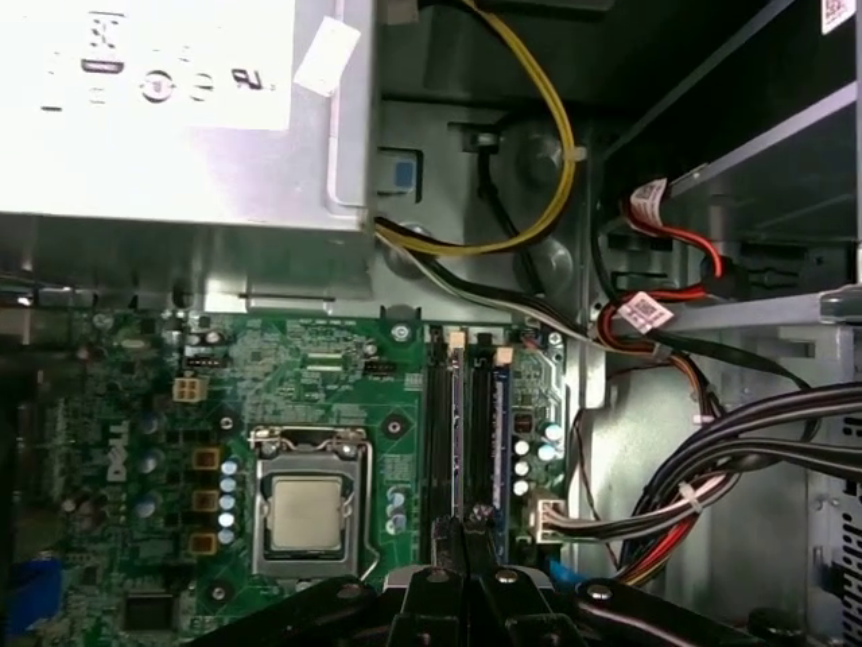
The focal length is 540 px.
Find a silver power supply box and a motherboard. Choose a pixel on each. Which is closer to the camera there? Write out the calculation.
Silver power supply box: at (186, 140), depth: about 10.3 cm
Motherboard: at (244, 458), depth: about 23.6 cm
Depths: 10.3 < 23.6
Closer to the camera: silver power supply box
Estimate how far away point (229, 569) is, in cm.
23.5
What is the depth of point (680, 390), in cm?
27.5
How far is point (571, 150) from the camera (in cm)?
18.8
